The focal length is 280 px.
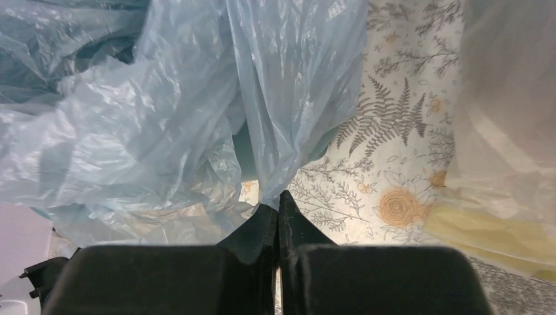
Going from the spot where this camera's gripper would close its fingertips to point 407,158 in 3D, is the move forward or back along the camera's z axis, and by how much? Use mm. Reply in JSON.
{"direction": "forward", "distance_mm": 175}

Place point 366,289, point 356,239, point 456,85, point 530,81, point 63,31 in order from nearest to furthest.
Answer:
point 366,289
point 530,81
point 63,31
point 456,85
point 356,239

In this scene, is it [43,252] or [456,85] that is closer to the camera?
[456,85]

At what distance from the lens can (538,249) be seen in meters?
0.188

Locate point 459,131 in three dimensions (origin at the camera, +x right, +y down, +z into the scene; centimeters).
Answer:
(12.1, -2.0, 19.0)

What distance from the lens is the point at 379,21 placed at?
1.123 ft

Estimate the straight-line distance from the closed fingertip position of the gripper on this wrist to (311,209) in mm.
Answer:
240

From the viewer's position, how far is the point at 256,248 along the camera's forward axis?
0.074 m

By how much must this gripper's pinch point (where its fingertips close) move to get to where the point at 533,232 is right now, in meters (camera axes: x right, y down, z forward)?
(0.168, 0.029, 0.037)

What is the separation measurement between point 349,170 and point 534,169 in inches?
8.02

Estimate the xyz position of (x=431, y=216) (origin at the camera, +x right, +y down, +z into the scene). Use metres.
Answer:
(0.133, 0.049, 0.247)

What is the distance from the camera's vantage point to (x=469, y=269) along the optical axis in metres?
0.031

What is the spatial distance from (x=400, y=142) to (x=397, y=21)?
0.470 feet

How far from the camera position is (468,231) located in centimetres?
22.2

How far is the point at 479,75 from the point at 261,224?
14.7 centimetres

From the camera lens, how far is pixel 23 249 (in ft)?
2.310

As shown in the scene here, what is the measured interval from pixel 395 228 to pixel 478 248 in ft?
0.380

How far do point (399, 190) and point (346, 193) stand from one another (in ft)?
0.207

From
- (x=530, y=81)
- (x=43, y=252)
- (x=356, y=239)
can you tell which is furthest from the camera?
(x=43, y=252)

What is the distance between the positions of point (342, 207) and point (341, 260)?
33.9 centimetres

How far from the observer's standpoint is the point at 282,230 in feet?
0.301

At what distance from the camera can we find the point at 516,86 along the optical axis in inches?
5.44

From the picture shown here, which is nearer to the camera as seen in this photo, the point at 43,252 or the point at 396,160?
the point at 396,160

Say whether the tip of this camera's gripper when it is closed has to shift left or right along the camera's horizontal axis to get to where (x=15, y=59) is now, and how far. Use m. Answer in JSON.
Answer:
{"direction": "left", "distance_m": 0.213}

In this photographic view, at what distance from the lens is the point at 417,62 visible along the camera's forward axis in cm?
32.1

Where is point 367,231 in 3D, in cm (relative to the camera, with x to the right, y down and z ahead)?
(10.6, 8.7, 34.4)
